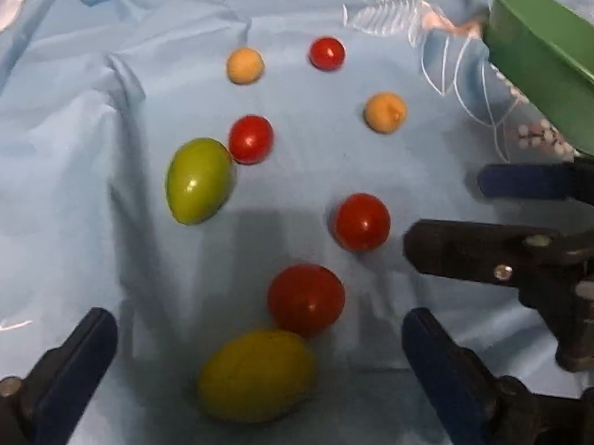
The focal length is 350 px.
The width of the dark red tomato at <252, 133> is 2.5 centimeters.
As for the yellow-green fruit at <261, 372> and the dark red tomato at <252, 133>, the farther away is the dark red tomato.
